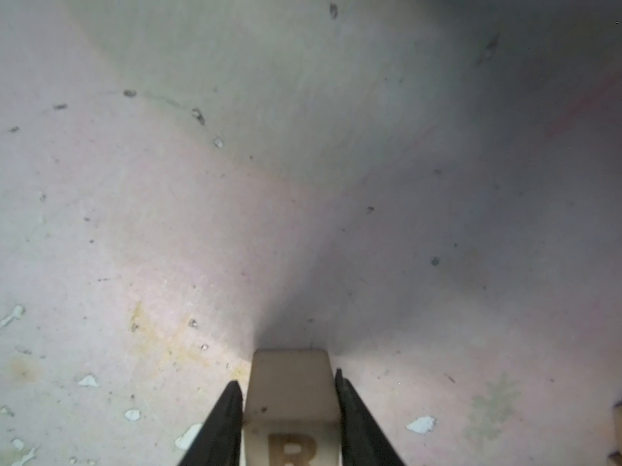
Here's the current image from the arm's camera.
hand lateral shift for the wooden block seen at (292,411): right by 0.3 cm
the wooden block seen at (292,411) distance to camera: 7.7 cm
